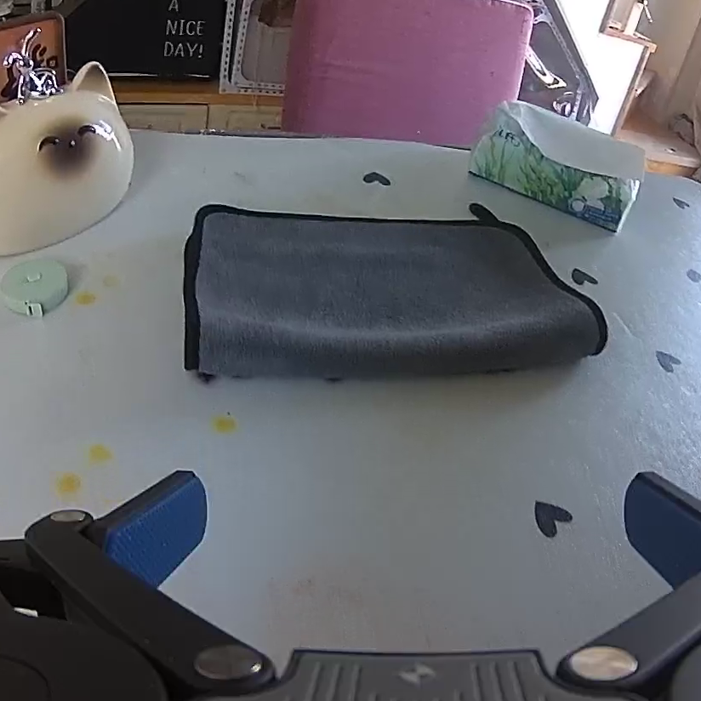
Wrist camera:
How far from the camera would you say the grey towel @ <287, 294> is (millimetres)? 433 millimetres
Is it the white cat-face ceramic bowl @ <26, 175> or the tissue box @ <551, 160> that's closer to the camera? the white cat-face ceramic bowl
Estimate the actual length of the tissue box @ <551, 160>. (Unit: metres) 0.172 metres
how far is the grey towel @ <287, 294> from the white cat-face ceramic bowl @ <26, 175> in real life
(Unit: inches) 8.3 inches
